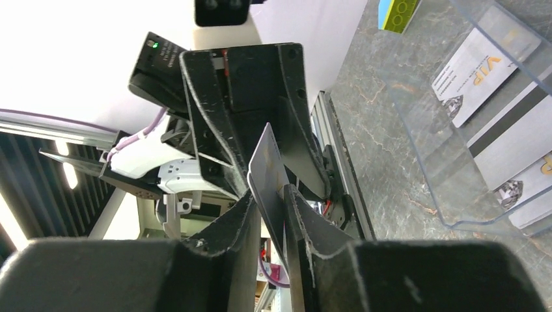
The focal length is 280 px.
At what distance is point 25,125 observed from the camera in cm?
80.0

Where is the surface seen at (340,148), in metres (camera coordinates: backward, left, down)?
(-0.554, -0.130, -0.017)

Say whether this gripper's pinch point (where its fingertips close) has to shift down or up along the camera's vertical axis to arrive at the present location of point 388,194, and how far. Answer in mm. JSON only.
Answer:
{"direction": "down", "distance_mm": 31}

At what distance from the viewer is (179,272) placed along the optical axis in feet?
0.115

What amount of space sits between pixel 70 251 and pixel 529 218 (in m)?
0.260

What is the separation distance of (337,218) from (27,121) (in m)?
0.899

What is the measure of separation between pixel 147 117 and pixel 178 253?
33.48 inches

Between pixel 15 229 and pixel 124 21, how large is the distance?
11.160 feet

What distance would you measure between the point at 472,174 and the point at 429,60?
155 millimetres

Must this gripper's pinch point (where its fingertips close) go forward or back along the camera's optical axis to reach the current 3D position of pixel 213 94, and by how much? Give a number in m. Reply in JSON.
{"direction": "forward", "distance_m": 0.050}

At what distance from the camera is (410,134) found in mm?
344

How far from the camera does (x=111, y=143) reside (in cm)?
83.4

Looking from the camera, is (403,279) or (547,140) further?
(547,140)

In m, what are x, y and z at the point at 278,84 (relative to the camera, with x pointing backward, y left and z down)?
(-0.219, -0.003, -0.057)

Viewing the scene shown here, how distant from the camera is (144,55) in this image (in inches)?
10.31

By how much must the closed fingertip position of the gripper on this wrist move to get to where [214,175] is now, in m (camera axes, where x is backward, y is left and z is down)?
(-0.077, 0.047, -0.002)

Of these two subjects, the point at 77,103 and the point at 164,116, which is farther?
the point at 77,103

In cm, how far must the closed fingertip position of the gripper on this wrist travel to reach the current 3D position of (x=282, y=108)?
8.8

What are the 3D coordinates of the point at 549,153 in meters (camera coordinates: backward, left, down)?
(-0.185, -0.182, -0.002)

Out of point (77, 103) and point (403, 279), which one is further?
point (77, 103)

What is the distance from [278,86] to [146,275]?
20.0 centimetres

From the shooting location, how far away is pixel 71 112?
792 mm

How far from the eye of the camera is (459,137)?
266 mm

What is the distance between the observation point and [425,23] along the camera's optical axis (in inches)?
13.76

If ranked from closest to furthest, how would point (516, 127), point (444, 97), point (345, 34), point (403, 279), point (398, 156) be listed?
point (403, 279), point (516, 127), point (444, 97), point (398, 156), point (345, 34)

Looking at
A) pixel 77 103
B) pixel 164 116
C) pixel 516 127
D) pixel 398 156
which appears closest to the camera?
pixel 516 127

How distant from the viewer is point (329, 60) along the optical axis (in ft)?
2.260
